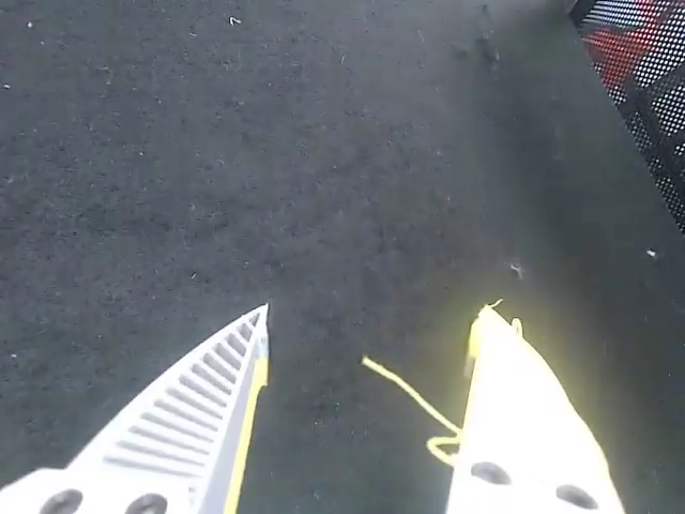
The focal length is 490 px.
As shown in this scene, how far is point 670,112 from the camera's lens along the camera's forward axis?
1.492 ft

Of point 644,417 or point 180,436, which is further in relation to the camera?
point 644,417

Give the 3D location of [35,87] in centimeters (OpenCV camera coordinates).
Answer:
(-13.4, -7.4, 22.2)

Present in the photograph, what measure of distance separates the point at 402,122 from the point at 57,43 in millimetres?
192

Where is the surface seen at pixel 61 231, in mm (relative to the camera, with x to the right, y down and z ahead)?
(-112, -8, 204)

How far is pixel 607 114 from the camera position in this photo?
40.3 centimetres

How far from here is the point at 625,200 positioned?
0.366 metres

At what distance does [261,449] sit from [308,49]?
0.226 meters

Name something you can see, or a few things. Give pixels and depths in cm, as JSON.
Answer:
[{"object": "bench", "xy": [215, 161], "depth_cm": 24.4}]

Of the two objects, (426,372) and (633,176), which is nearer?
(426,372)

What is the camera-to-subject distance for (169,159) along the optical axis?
23.5cm

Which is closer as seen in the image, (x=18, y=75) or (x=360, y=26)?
(x=18, y=75)

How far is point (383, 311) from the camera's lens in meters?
0.251

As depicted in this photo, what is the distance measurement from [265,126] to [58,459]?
17.9 cm

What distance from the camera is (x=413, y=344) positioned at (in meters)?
0.250

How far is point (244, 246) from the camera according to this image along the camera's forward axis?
0.234 m

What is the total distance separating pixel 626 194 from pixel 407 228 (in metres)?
0.206

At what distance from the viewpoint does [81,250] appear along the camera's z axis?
0.205 m
